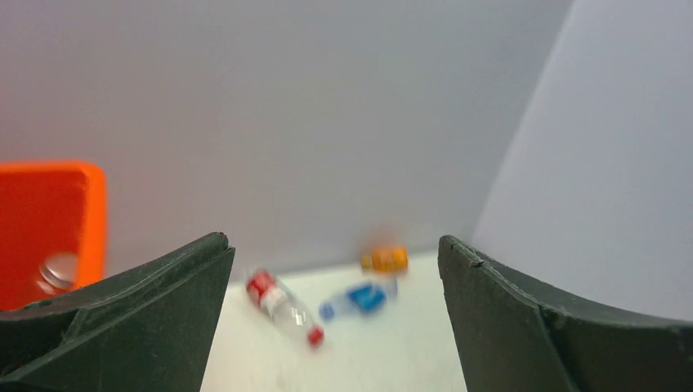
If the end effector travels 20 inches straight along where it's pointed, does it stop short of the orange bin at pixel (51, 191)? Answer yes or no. No.
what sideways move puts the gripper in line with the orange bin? 13.5 inches left.
